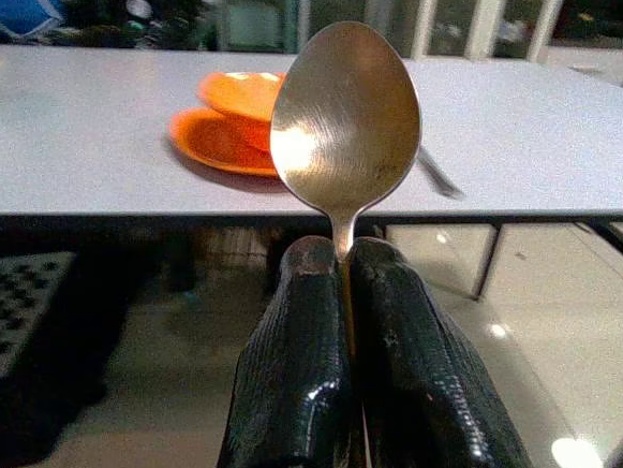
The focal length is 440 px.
<question>Can you measure the metal spoon at [345, 118] to the spot at [220, 99] in millimeters?</question>
<answer>363 mm.</answer>
<question>depth check: the metal spoon at [345, 118] vs the spot at [29, 461], which is farther</question>
<answer>The spot at [29, 461].</answer>
<question>distance from camera to the spot at [557, 441] in millimeters?</question>
<answer>926 mm.</answer>
